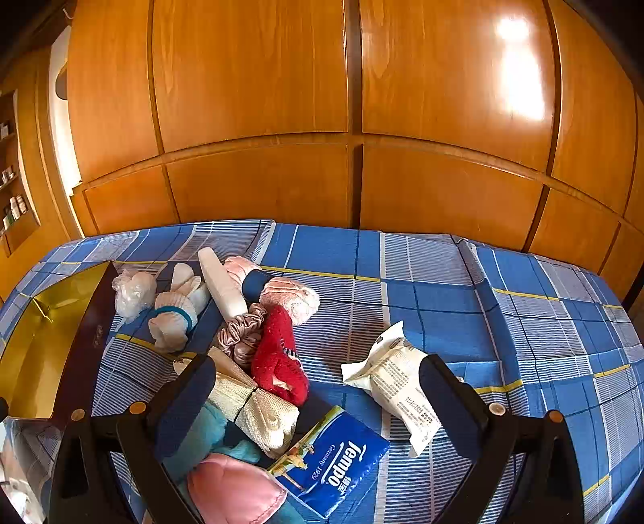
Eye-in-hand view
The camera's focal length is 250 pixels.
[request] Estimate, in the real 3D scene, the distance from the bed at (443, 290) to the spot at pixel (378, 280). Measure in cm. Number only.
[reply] 8.9
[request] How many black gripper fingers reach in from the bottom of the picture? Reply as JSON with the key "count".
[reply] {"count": 2}
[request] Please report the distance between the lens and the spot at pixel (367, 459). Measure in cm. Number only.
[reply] 13.1
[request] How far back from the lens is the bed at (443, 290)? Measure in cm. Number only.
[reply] 29.4
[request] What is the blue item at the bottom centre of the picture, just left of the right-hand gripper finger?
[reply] a Nivea packet
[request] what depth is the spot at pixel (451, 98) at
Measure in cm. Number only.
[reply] 25.9
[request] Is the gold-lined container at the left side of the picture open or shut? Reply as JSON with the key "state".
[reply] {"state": "open"}
